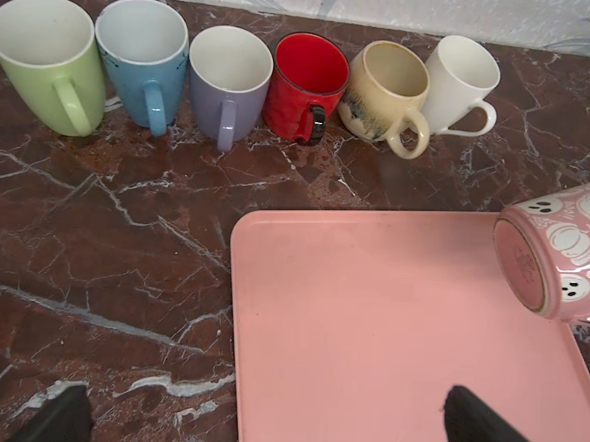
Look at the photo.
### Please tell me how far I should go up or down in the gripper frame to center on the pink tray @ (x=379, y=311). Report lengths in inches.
6.6 inches down

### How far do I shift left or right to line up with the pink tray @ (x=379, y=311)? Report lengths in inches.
4.5 inches to the right

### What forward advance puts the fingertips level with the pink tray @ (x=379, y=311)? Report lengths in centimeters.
Approx. 21.9 centimeters

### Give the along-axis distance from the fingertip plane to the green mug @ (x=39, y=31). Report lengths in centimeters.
Approx. 30.2 centimeters

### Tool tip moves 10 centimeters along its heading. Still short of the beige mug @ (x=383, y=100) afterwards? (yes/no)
Yes

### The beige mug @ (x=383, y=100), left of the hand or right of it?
Right

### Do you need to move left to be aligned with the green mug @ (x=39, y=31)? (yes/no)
Yes

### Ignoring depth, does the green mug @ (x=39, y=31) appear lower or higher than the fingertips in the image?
Higher

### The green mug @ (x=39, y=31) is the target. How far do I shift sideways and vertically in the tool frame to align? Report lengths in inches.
8.6 inches to the left, 3.1 inches up

